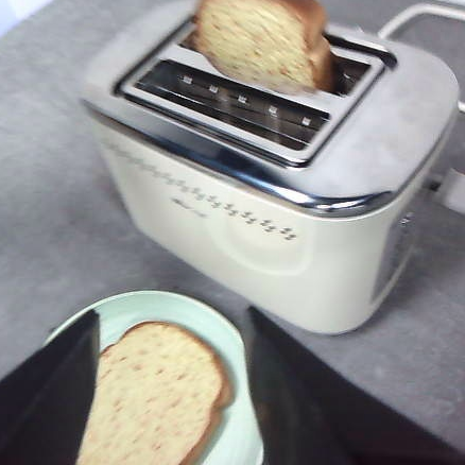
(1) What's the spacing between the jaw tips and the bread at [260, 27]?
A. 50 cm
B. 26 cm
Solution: B
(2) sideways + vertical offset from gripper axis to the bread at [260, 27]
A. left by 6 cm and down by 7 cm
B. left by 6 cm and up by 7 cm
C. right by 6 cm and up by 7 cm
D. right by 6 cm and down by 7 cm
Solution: C
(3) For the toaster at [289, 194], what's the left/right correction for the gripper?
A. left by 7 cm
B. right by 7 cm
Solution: B
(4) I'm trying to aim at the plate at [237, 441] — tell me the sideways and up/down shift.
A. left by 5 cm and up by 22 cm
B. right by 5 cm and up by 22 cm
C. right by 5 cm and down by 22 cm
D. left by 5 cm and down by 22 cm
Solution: C
